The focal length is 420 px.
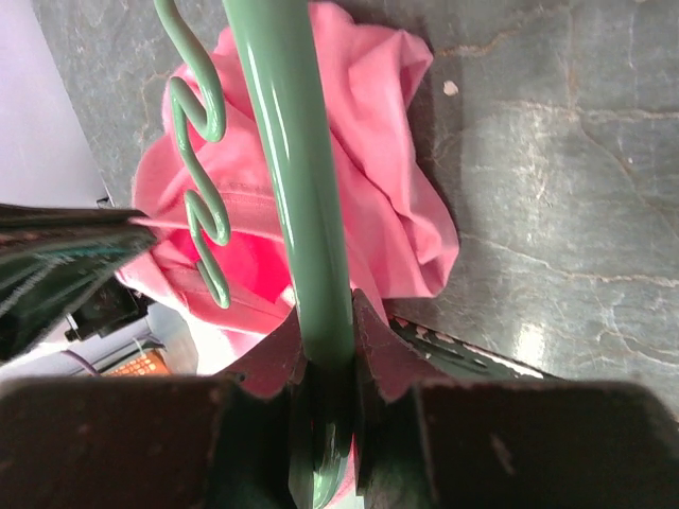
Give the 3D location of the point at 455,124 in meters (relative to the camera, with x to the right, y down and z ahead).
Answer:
(0.057, -0.065, 0.203)

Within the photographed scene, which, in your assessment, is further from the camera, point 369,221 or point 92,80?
point 92,80

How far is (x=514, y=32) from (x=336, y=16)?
0.085 meters

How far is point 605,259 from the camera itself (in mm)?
180

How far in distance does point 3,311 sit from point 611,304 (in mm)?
255

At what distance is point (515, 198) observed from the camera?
19.8 centimetres

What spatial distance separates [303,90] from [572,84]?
144 mm

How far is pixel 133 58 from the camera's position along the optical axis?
0.415 meters

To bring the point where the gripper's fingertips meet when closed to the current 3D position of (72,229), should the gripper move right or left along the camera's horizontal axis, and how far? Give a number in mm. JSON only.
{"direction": "left", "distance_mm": 101}

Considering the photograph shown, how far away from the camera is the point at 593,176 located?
0.559ft

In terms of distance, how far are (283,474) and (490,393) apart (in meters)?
0.042

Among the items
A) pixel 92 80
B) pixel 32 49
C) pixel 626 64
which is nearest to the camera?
pixel 626 64

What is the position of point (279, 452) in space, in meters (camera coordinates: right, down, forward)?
(-0.008, 0.027, 0.056)

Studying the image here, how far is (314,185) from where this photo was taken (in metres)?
0.071

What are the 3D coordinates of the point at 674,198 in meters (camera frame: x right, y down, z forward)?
(0.126, -0.022, 0.154)

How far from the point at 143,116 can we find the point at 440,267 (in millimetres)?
384

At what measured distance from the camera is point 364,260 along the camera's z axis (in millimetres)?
222

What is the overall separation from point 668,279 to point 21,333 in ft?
0.879

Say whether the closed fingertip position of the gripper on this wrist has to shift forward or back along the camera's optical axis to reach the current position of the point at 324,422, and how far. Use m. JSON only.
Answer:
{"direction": "back", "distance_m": 0.053}

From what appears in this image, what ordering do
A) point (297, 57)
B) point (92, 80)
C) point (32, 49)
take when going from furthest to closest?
1. point (32, 49)
2. point (92, 80)
3. point (297, 57)

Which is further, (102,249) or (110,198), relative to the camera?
(110,198)

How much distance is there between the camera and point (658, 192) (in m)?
0.157

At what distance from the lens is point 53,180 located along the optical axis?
693mm

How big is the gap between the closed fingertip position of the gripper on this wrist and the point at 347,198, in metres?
0.079

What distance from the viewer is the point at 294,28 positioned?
0.061m

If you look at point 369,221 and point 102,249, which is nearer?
point 102,249

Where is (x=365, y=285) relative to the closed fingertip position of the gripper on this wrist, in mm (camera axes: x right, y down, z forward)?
(15, -2, 60)
